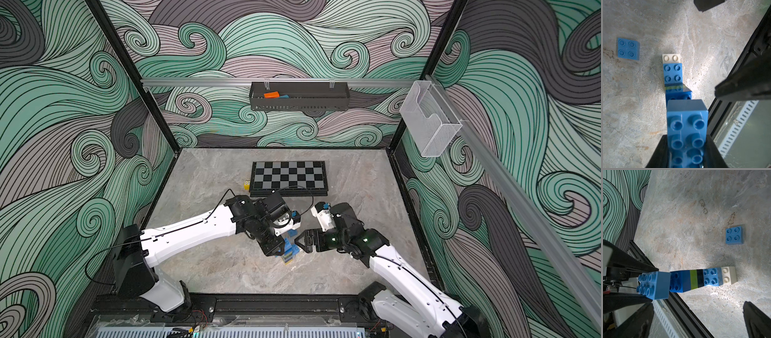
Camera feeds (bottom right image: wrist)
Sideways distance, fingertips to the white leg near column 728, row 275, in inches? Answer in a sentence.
The left/right displacement of the white leg near column 728, row 275 relative to the tool tip is 2.3 in right.
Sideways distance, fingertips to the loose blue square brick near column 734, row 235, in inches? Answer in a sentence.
The left/right displacement of the loose blue square brick near column 734, row 235 relative to the tool tip is 3.0 in right.
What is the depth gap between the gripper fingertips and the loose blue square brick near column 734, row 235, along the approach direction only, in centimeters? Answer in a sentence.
For the fingertips to be even with the loose blue square brick near column 734, row 235, the arm must advance 12.8 cm.
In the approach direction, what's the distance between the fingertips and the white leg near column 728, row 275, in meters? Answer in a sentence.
The gripper's remaining advance to be level with the white leg near column 728, row 275 is 0.080 m.
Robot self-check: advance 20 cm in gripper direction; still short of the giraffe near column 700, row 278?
nope
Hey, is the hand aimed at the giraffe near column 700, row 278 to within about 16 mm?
nope
